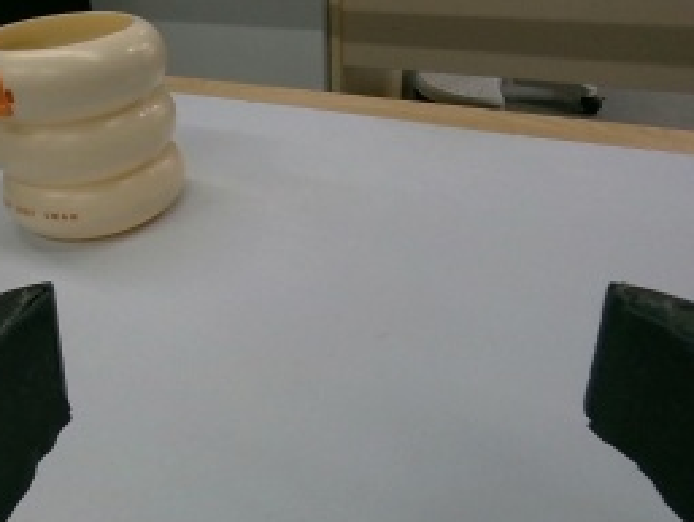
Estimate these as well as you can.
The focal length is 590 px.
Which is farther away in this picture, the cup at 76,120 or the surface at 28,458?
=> cup at 76,120
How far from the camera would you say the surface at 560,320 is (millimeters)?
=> 251
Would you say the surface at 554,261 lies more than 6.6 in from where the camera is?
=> yes
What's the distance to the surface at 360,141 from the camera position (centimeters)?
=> 40.6
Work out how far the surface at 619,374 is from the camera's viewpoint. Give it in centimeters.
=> 9.5
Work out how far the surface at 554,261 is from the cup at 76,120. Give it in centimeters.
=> 23.4
